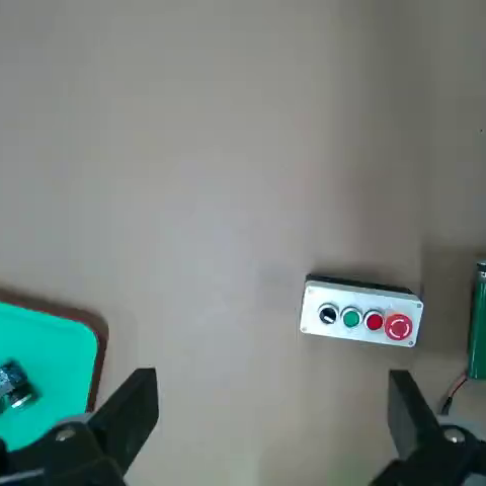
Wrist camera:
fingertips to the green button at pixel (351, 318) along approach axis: 39.0 centimetres.
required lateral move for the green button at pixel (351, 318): Right.
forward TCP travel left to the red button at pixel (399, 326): 38.4 centimetres.
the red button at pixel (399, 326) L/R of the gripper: Right.
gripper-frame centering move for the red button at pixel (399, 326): Right 14.6 centimetres / down 10.7 centimetres.
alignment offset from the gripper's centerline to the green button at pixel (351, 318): Right 8.0 centimetres / down 9.8 centimetres.
